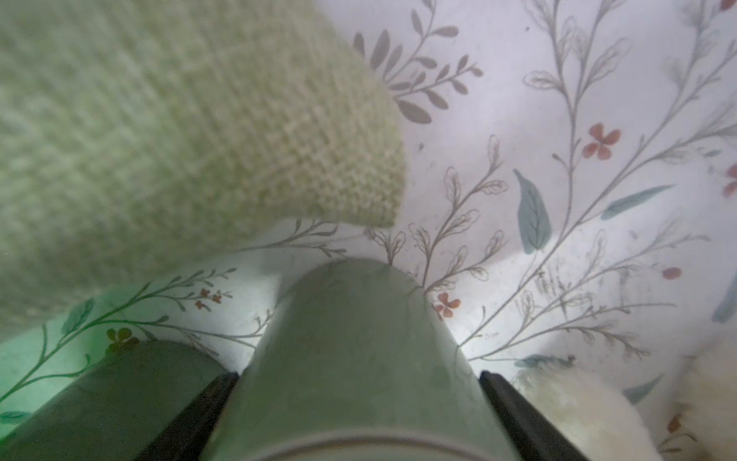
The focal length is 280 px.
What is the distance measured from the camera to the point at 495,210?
0.122 meters

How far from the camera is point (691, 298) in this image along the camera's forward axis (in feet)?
0.446

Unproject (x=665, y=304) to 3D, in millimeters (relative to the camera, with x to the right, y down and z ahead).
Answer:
(139, 32, 136)

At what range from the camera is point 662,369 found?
14.6cm

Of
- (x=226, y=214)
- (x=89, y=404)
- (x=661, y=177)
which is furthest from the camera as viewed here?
(x=661, y=177)

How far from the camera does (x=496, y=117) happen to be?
0.112 m

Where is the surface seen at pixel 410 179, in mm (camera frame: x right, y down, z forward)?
(17, -20, 117)

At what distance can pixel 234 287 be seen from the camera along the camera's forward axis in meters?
0.125

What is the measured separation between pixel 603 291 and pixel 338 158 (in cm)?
14.9

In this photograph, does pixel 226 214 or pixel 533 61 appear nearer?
pixel 226 214

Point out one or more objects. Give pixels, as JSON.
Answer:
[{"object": "green canister", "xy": [361, 355]}]

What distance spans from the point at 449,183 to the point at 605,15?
0.250ft

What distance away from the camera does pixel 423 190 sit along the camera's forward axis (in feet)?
0.388

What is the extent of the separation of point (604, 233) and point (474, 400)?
102 millimetres

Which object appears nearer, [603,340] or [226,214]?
[226,214]

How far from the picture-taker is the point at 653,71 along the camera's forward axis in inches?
4.34

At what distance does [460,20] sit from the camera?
10.3cm

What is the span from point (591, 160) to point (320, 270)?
12.0cm
